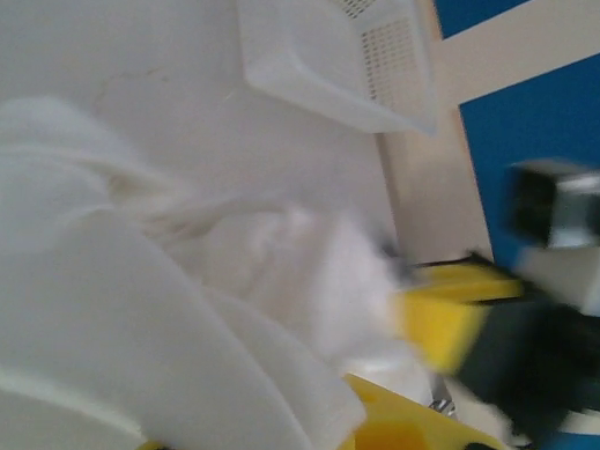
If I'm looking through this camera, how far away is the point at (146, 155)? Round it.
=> 16 inches.
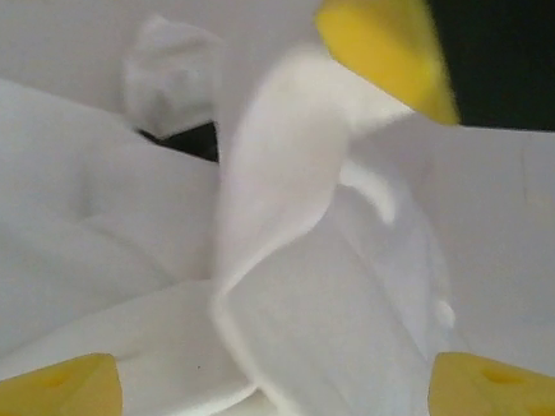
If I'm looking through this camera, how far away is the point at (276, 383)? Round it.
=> 6 inches.
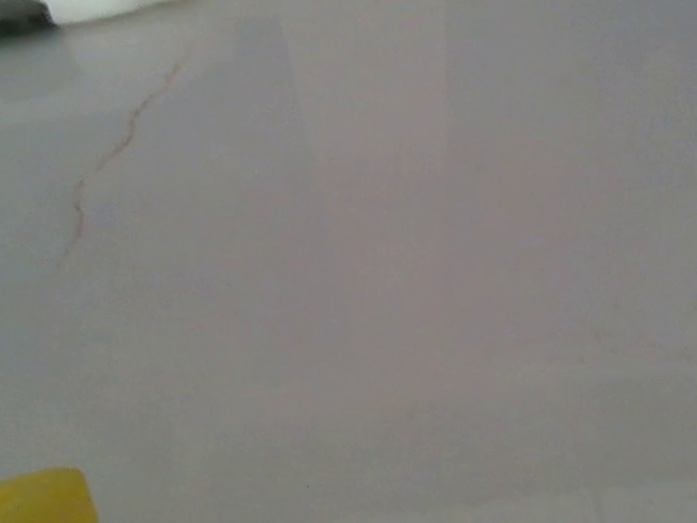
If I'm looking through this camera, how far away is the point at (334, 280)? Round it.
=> 7 inches.
